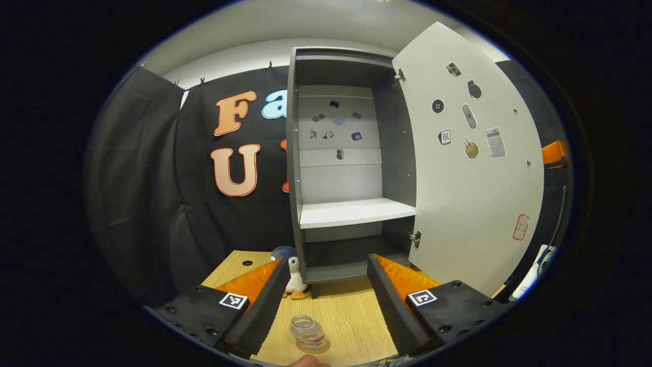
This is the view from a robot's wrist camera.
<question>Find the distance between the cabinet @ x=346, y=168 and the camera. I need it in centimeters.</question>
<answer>67.5 cm</answer>
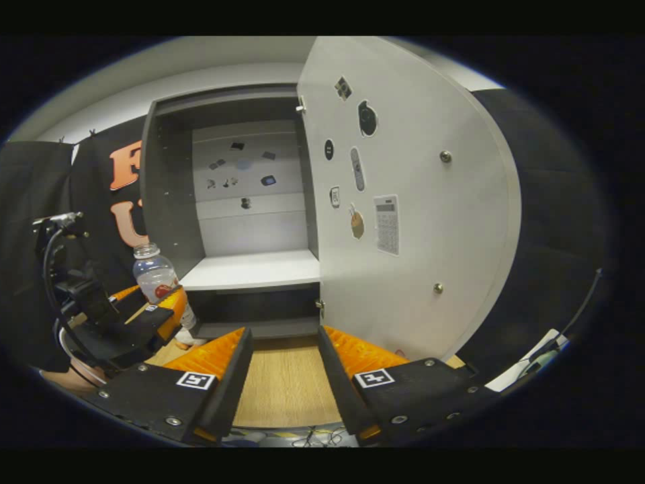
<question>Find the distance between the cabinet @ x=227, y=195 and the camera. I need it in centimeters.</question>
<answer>64.5 cm</answer>
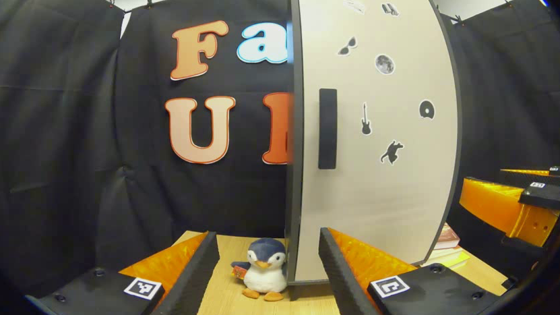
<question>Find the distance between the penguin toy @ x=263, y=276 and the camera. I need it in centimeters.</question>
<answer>49.6 cm</answer>
